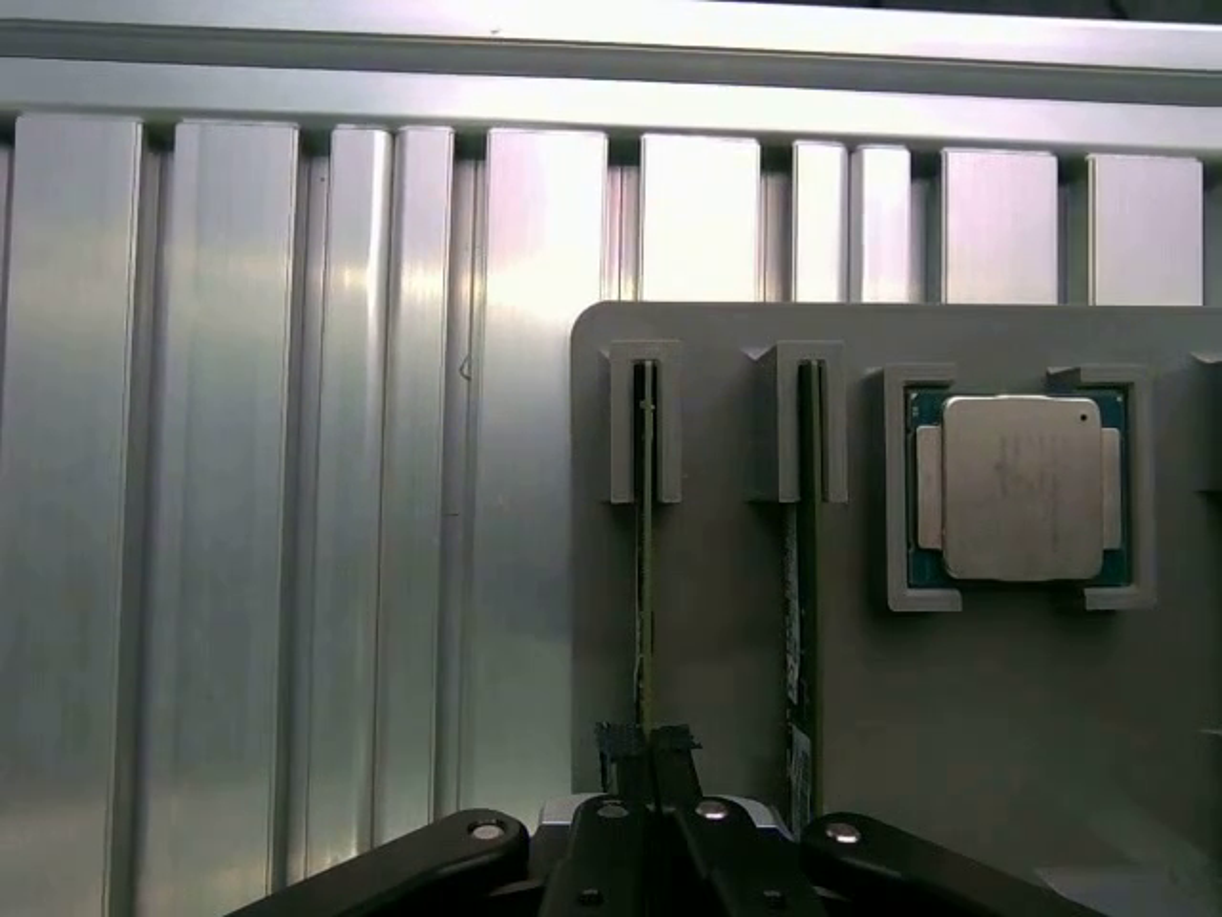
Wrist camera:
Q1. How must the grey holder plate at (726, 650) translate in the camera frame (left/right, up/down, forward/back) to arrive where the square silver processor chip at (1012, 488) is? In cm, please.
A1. Right 6.5 centimeters, up 3.9 centimeters, back 0.8 centimeters

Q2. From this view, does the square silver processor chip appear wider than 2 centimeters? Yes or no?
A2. Yes

